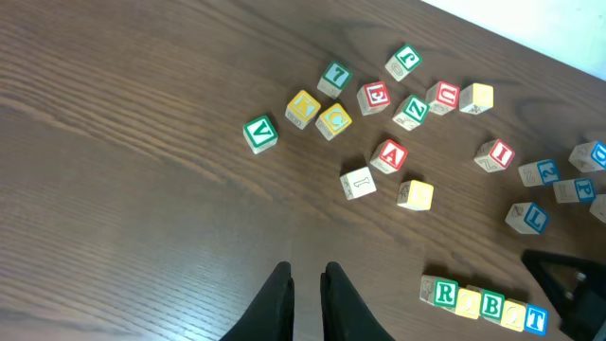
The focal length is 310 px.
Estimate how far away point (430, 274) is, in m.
0.39
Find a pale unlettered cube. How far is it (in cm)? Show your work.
Location: (356, 180)
Edge pixels: (344, 188), (373, 178)
Size in pixels = sqrt((373 - 344)^2 + (188 - 178)^2) = 31 px
Actual size: about 3.5 cm
Depth = focal length * actual size / size in pixels = 310 * 3.5 / 31 = 35.0 cm
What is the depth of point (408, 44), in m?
0.44
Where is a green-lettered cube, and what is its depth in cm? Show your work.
Location: (413, 109)
Edge pixels: (402, 126), (421, 99)
Size in pixels = sqrt((421 - 402)^2 + (126 - 99)^2) = 33 px
Actual size: about 4.1 cm
Depth = focal length * actual size / size in pixels = 310 * 4.1 / 33 = 38.5 cm
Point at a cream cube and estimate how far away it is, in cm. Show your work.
Location: (495, 154)
Edge pixels: (481, 145), (507, 166)
Size in pixels = sqrt((507 - 481)^2 + (166 - 145)^2) = 33 px
Actual size: about 4.1 cm
Depth = focal length * actual size / size in pixels = 310 * 4.1 / 33 = 38.5 cm
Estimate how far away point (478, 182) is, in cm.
42.0
